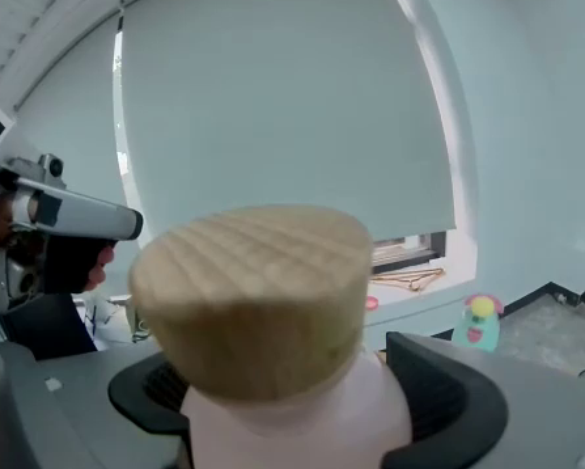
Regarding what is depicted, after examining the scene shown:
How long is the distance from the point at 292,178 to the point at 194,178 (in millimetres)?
499

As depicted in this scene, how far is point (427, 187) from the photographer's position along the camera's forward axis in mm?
830

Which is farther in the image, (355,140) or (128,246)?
(128,246)

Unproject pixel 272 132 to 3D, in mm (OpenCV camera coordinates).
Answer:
(-91, -467, 852)

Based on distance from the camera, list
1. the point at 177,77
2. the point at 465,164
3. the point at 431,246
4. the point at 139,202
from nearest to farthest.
the point at 465,164
the point at 177,77
the point at 139,202
the point at 431,246

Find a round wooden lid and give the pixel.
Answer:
(257, 294)

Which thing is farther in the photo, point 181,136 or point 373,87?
point 181,136

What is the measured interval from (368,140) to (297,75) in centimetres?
45.4

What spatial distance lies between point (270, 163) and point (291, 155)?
0.103m

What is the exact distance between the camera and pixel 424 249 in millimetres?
1130

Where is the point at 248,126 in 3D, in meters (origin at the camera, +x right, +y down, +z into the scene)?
(-0.210, -0.507, 0.854)

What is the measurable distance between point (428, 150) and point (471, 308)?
2.838 ft

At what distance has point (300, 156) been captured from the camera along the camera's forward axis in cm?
86.5

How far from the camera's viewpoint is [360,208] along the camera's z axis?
0.885 m

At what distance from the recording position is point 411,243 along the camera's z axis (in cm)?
124.8

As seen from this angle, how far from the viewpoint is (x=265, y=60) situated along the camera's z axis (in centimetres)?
77.5

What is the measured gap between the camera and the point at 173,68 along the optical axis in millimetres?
797

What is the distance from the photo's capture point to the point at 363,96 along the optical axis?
77.9 centimetres
